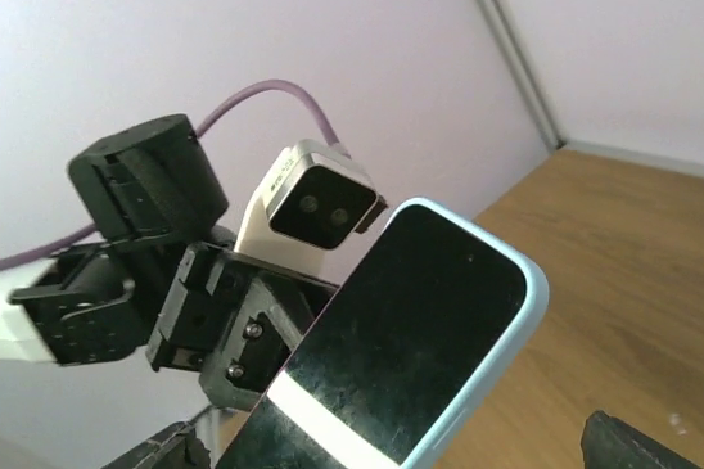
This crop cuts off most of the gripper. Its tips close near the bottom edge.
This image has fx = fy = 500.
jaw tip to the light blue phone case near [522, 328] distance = 6.5 centimeters
